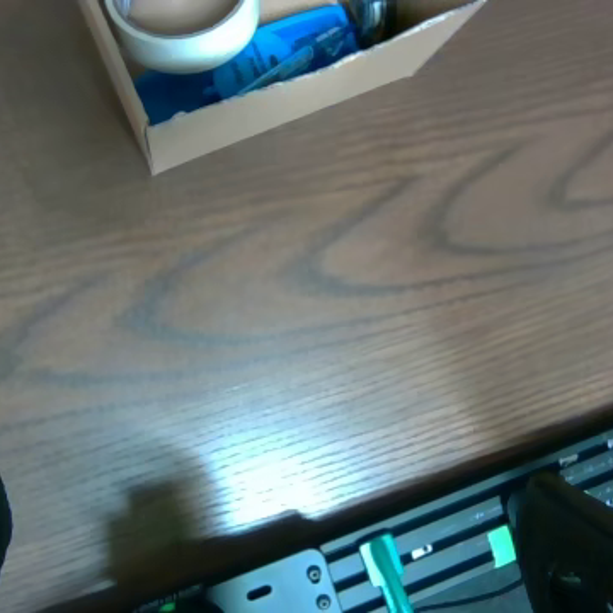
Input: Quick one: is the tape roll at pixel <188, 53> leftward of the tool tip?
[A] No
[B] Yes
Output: B
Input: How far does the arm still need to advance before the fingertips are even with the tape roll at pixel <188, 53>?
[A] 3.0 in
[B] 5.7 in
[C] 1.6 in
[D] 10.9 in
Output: D
